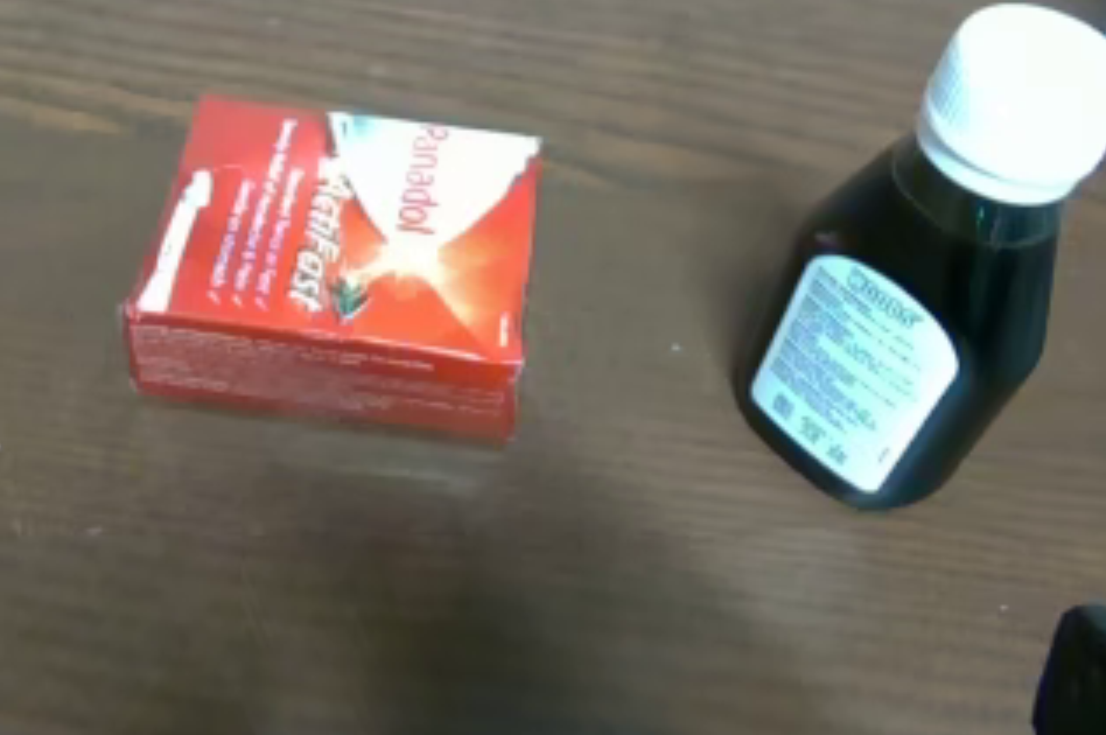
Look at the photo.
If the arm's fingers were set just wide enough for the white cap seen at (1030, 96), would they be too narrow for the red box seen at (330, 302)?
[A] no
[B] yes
B
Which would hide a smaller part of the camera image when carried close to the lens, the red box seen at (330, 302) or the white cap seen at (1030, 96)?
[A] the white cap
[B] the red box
A
